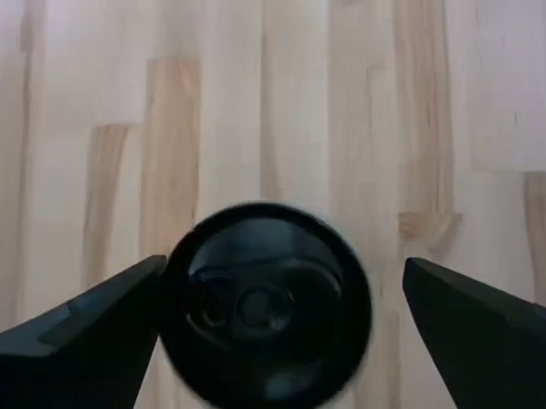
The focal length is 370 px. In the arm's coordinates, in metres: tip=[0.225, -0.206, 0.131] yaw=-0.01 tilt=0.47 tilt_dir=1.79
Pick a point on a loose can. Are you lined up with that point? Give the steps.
Loose can: pixel (267, 307)
Going straight down, the gripper lands at: (287, 272)
Error right in the picture ≈ -0.004 m
Error up in the picture ≈ -0.008 m
Picture right, in the arm's axes = (cos(yaw), sin(yaw)) = (cos(-0.01), sin(-0.01)) = (1.000, -0.010)
Picture up, in the arm's axes = (-sin(yaw), cos(yaw)) = (0.010, 1.000)
Move = error right · picture right + error up · picture up = -0.004 · (1.000, -0.010) + (-0.008) · (0.010, 1.000) = (-0.004, -0.008) m
Target = tip + move = (0.225, -0.206) + (-0.004, -0.008) = (0.221, -0.214) m
Length of the move = √((-0.004)² + (-0.008)²) = 0.009 m
Lined up (within 0.02 m)? 0.009 < 0.02, so yes
